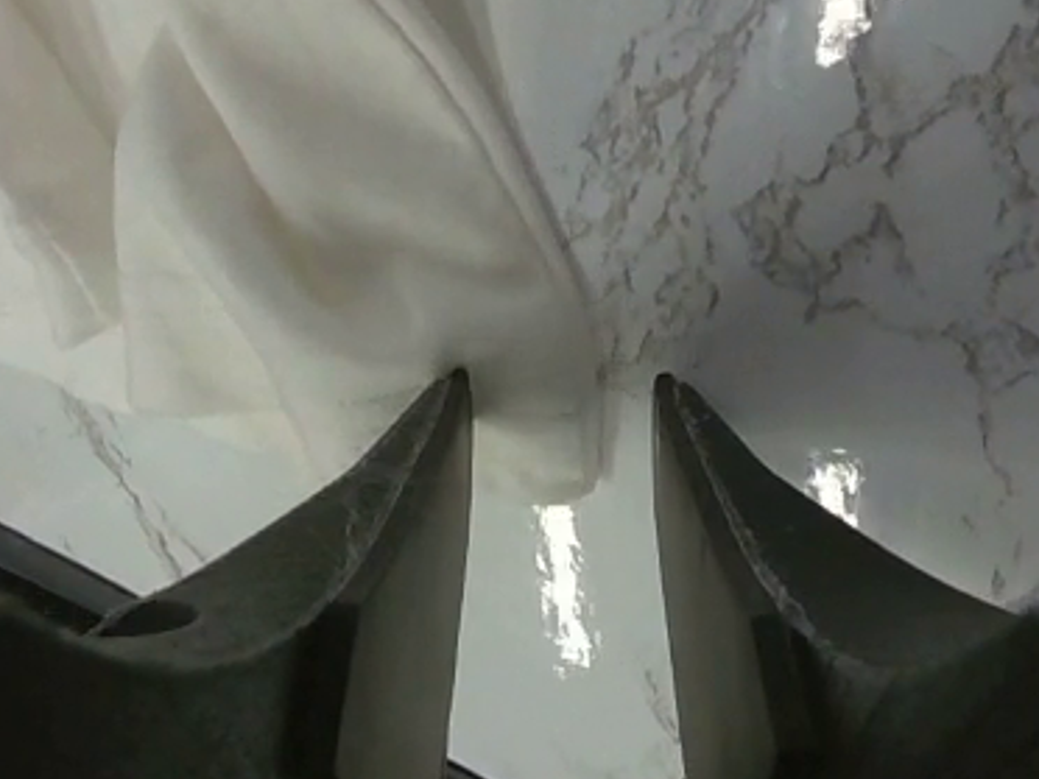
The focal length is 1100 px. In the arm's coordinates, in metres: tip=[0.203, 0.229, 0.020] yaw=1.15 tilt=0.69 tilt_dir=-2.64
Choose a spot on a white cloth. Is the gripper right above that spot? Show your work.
White cloth: at (82, 54)
Spot straight below the gripper: (599, 378)
Gap right in the picture ≈ -0.106 m
Gap up in the picture ≈ 0.031 m
Picture right, in the arm's axes = (cos(yaw), sin(yaw)) = (cos(1.15), sin(1.15)) = (0.408, 0.913)
Picture up, in the arm's axes = (-sin(yaw), cos(yaw)) = (-0.913, 0.408)
Move = gap right · picture right + gap up · picture up = -0.106 · (0.408, 0.913) + 0.031 · (-0.913, 0.408) = (-0.072, -0.084) m
Target = tip + move = (0.203, 0.229) + (-0.072, -0.084) = (0.131, 0.145) m
Length of the move = √((-0.072)² + (-0.084)²) = 0.111 m
Lined up (within 0.02 m)? 0.111 ≥ 0.02, so no
